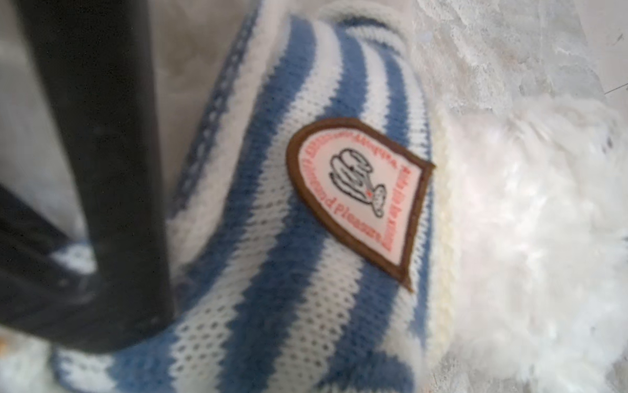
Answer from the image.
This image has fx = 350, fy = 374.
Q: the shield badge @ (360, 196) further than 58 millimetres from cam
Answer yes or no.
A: yes
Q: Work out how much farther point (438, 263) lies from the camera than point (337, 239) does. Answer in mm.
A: I'd say 23 millimetres.
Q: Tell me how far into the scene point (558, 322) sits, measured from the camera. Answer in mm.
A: 140 millimetres from the camera.
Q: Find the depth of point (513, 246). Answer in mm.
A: The camera is 130 millimetres from point (513, 246).
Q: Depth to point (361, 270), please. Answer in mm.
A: About 78 millimetres from the camera.
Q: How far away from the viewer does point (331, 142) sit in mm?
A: 88 millimetres.
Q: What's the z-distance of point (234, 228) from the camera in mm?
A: 74 millimetres or so.
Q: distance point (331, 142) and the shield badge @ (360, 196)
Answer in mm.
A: That's roughly 14 millimetres.
